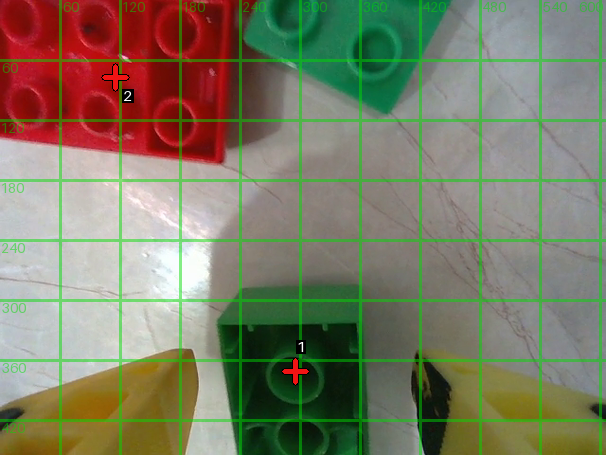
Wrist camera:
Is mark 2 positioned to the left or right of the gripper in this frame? Left
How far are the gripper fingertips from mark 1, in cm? 0.4 centimetres
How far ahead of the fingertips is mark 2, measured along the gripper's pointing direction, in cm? 1.3 centimetres
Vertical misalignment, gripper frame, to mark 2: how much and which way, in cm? 6.7 centimetres up
